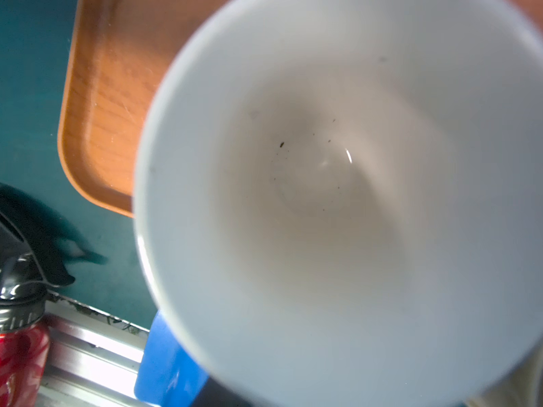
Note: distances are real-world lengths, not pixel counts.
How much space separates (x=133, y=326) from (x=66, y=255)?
2.74 inches

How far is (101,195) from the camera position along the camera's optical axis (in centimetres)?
15.6

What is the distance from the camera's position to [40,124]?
16.0cm

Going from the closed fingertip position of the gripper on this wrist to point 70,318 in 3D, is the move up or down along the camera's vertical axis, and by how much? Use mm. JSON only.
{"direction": "down", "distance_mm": 38}

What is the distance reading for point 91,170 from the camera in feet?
0.516

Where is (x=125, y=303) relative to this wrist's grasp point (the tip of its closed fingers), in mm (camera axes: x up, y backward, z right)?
(-25, -79, -109)

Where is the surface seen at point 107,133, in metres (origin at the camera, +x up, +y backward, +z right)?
(0.044, -0.153, -0.110)

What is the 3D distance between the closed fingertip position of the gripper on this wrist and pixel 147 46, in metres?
0.165

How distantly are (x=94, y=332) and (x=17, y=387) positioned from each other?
47 millimetres

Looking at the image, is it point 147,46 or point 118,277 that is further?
point 118,277

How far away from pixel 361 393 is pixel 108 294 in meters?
0.187

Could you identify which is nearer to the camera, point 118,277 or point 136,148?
point 136,148

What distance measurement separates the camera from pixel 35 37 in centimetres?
15.0

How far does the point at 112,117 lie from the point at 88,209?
0.213 ft

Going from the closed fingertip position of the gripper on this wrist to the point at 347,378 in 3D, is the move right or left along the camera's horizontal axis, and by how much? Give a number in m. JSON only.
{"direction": "right", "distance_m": 0.018}

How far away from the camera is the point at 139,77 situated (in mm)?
145

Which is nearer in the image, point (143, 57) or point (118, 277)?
point (143, 57)

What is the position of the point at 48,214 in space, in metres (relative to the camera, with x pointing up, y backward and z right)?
(-0.007, -0.170, -0.162)

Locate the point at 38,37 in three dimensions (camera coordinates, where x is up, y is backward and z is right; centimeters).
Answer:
(10.5, -15.0, -15.7)

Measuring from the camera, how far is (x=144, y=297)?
6.84 inches

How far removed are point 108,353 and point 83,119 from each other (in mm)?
164

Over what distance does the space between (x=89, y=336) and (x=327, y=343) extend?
20.4 cm

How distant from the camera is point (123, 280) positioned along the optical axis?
0.173 meters

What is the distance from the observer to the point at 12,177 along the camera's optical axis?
0.168 m

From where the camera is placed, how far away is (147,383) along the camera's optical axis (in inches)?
6.72
